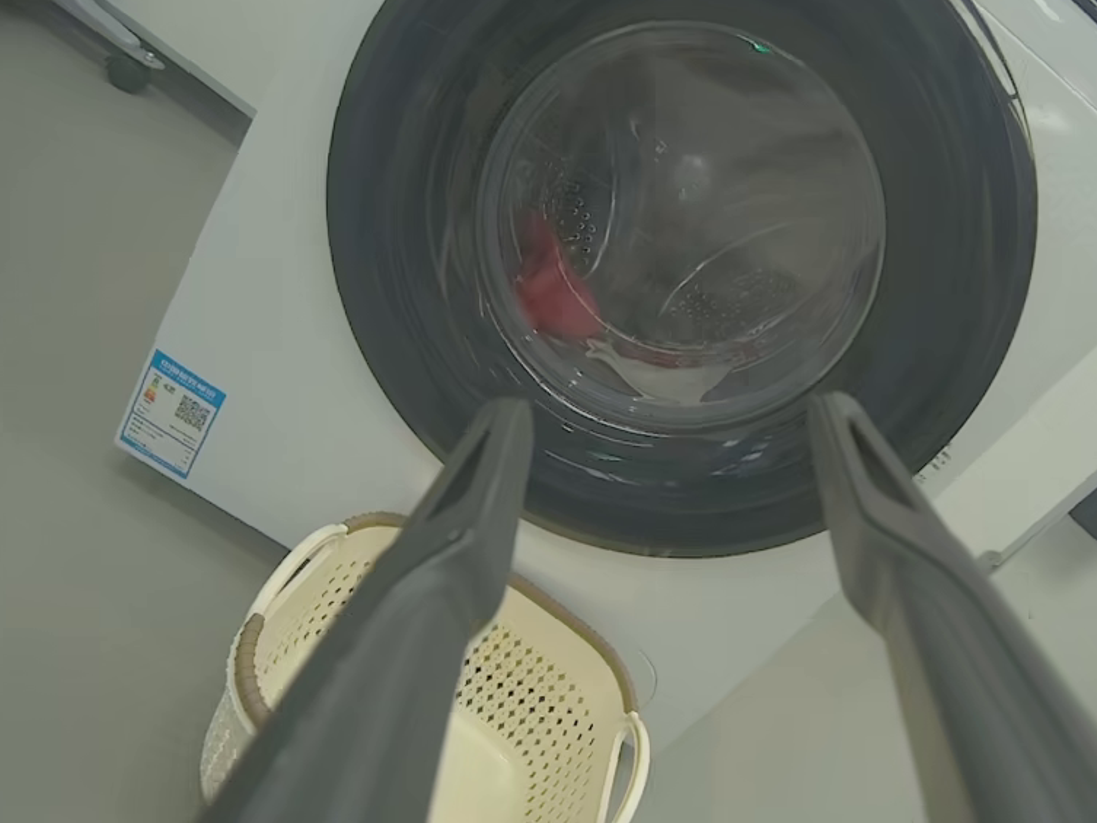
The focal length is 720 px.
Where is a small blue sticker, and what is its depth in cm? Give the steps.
Position in the image: (179, 401)
Edge pixels: (134, 397), (207, 433)
Size in the image = √((207 - 134)² + (433 - 397)²) = 81 px
Actual size ≈ 6.5 cm
Depth = focal length · actual size / size in the image = 720 · 6.5 / 81 = 57.8 cm
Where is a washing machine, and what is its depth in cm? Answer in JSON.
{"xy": [794, 73], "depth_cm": 45.7}
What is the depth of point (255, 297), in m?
0.525
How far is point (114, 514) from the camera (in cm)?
54.0
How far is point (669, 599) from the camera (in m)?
0.588
